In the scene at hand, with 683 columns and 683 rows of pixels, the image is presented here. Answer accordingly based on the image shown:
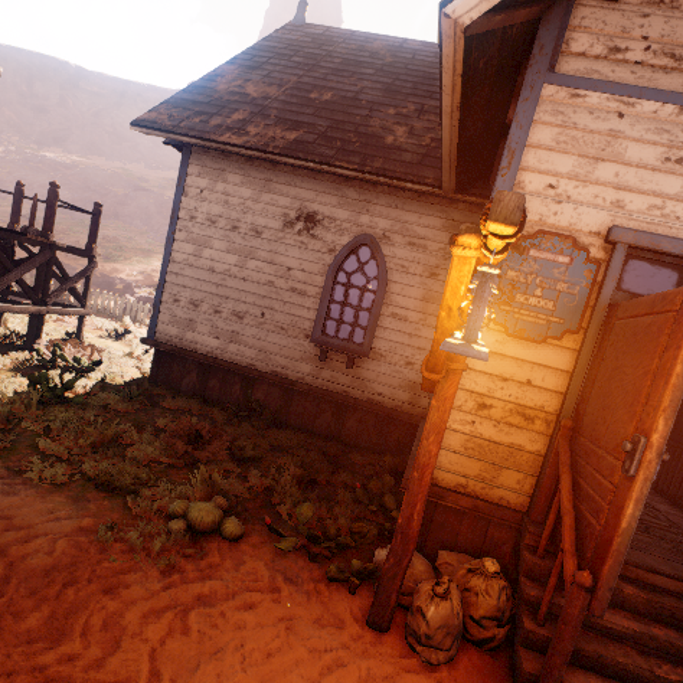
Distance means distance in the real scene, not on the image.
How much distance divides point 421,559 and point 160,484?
299 cm

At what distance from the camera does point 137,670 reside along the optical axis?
8.72 feet

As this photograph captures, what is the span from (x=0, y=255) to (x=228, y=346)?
4361 mm

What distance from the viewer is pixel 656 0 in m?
4.33

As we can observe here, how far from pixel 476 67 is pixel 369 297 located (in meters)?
14.2

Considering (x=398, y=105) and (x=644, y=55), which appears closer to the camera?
(x=644, y=55)

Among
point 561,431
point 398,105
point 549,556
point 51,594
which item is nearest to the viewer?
point 51,594

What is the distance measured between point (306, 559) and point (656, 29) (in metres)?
5.84

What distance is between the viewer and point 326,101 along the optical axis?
10406 millimetres

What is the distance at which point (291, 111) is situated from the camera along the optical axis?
997cm

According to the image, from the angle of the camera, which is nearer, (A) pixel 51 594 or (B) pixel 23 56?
(A) pixel 51 594

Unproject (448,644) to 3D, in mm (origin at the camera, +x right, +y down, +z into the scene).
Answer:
(828, 2335, 3299)

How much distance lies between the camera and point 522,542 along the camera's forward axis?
4190 millimetres

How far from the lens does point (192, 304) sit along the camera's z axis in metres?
9.63

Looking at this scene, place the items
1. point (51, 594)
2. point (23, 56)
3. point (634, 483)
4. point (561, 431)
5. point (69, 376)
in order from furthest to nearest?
point (23, 56), point (69, 376), point (561, 431), point (51, 594), point (634, 483)

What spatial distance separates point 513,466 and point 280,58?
38.4 feet

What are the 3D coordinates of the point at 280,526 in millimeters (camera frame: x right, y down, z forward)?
(-671, 2055, 4928)

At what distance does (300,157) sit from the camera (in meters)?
8.59

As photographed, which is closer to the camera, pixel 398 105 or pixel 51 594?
pixel 51 594

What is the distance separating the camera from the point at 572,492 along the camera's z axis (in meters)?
3.64

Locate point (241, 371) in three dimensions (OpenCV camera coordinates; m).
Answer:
(-1.99, 0.63, 9.28)

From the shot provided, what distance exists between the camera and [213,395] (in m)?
9.64

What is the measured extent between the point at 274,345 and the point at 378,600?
20.5 ft
